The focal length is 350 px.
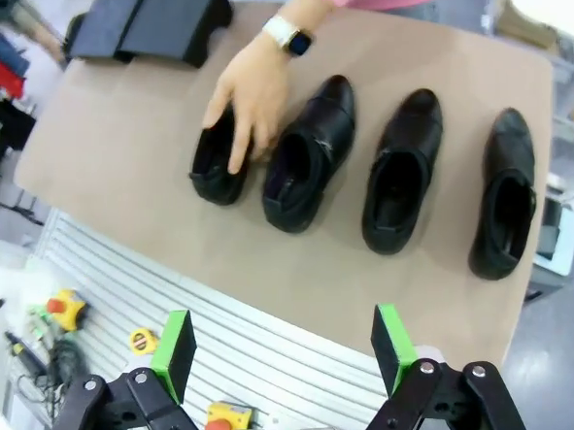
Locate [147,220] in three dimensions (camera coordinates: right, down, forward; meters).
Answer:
(-0.254, 0.011, 0.608)

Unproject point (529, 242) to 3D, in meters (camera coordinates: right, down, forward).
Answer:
(0.358, 0.040, 0.432)

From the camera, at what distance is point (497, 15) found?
1.209 meters

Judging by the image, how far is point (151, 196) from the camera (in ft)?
2.039

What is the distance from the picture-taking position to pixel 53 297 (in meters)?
0.762

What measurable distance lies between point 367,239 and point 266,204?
13.8cm

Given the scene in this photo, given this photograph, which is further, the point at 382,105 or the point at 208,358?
the point at 208,358

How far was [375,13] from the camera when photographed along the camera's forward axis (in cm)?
60.7

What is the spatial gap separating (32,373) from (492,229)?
3.497ft

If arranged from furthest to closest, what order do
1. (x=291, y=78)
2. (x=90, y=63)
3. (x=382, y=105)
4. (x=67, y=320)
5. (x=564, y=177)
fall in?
(x=564, y=177), (x=90, y=63), (x=67, y=320), (x=291, y=78), (x=382, y=105)

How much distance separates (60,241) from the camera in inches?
33.10

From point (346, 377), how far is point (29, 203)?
2.301 meters

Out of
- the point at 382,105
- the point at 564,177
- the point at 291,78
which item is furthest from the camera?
the point at 564,177

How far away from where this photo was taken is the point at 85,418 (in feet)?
0.235

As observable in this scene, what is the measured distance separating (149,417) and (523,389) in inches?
61.00

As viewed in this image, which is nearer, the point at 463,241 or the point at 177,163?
the point at 463,241

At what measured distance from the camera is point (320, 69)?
1.966 ft

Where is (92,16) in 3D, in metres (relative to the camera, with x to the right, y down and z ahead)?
(-0.521, -0.539, 0.742)

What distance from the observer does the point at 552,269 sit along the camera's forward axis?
783 mm

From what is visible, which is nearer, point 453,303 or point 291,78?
point 453,303

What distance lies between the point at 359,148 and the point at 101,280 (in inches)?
26.10

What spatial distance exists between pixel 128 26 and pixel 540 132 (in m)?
0.880

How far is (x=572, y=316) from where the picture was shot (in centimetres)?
108.6
